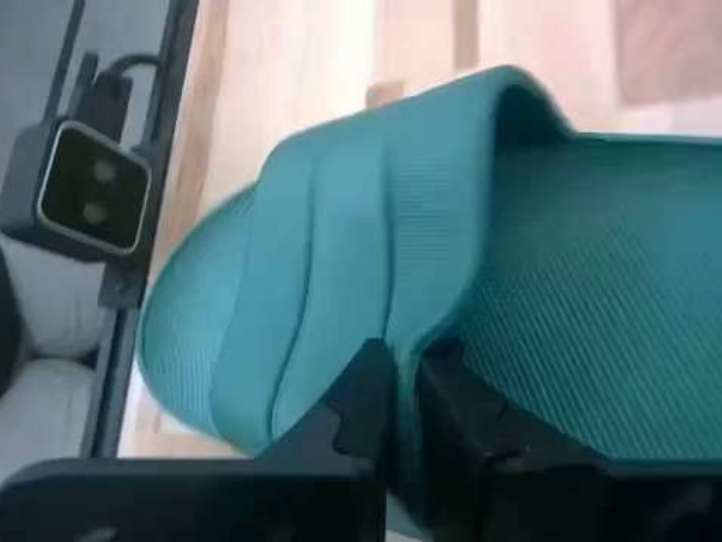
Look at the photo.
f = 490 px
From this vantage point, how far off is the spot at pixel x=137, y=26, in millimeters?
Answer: 263 mm
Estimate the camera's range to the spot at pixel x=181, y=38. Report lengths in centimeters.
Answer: 25 cm
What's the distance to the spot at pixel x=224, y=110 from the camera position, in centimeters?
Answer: 22 cm
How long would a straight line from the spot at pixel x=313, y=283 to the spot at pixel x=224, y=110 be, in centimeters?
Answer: 13 cm
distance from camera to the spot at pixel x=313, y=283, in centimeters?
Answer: 13 cm
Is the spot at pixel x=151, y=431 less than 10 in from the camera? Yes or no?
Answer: yes
